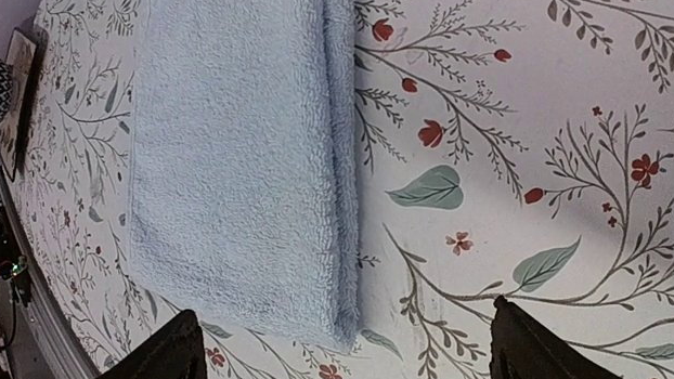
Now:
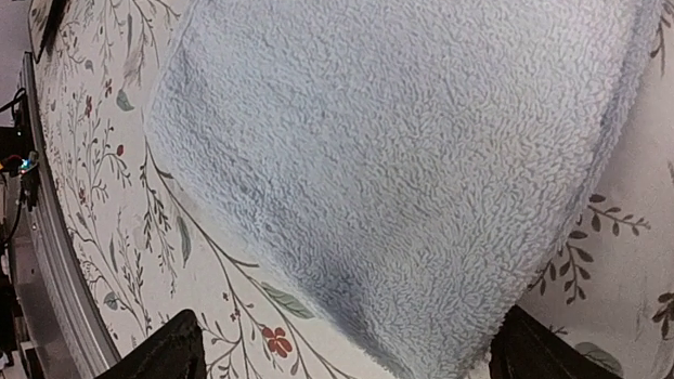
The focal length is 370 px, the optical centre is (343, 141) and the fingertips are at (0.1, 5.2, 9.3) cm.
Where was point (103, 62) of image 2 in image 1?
[72, 185]
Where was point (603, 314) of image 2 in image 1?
[371, 313]
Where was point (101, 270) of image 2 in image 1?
[98, 340]
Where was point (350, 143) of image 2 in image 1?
[237, 229]
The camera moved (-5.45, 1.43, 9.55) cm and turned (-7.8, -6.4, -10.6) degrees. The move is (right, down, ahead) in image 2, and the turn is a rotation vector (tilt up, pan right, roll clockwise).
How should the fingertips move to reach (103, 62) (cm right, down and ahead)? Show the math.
In image 1: (72, 185)
Lens distortion: too large to triangulate
Depth ≈ 24.3 cm
Right of the camera ≈ -18.8 cm
Down from the camera ≈ -6.2 cm
Offset = (right, down, depth) - fingertips = (-18.8, -6.2, 24.3) - (0.1, 5.2, 9.3) = (-18.9, -11.4, 15.0) cm
Between the fingers? no
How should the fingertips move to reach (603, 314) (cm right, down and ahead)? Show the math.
In image 1: (371, 313)
Lens distortion: too large to triangulate
Depth ≈ 7.8 cm
Right of the camera ≈ 7.3 cm
Down from the camera ≈ 4.9 cm
Offset = (right, down, depth) - fingertips = (7.3, 4.9, 7.8) - (0.1, 5.2, 9.3) = (7.2, -0.3, -1.5) cm
Between the fingers? no
